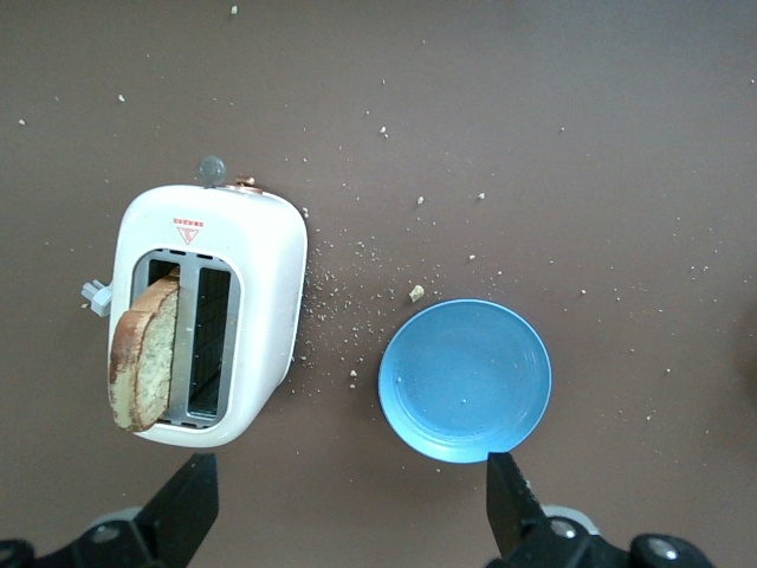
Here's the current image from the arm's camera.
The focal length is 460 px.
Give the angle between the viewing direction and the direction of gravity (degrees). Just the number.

9

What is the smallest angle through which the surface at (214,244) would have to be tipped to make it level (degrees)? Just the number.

3

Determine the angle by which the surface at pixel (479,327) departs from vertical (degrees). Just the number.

78

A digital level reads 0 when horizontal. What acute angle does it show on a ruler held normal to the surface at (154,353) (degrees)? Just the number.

4

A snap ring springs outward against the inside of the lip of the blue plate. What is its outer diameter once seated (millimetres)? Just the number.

185

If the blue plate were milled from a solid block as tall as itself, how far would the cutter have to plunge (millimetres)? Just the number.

20

